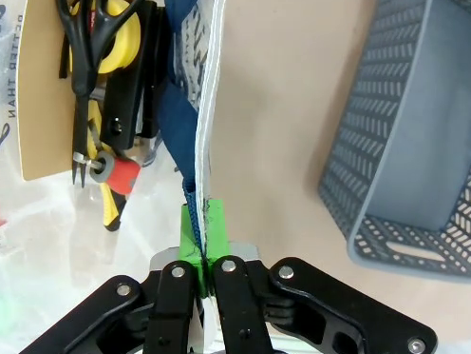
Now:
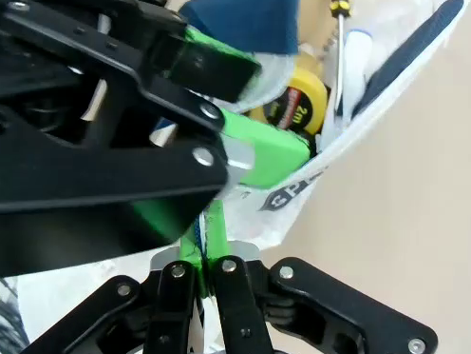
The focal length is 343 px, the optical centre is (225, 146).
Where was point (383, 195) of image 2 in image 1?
[275, 108]
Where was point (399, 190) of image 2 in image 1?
[291, 96]
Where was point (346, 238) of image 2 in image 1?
[257, 167]
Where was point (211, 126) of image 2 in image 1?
moved
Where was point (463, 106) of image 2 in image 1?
out of view
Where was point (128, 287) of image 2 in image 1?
on the gripper
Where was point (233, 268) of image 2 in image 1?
on the gripper
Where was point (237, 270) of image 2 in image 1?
on the gripper
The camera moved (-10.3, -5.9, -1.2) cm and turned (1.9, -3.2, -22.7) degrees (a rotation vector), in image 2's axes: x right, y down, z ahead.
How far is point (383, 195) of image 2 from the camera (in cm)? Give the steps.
Same point in image 1: (275, 108)
Lens distortion: too large to triangulate
Estimated depth: about 37.0 cm
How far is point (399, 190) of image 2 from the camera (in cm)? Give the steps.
Same point in image 1: (291, 96)
Lens distortion: too large to triangulate
Estimated depth: about 36.7 cm
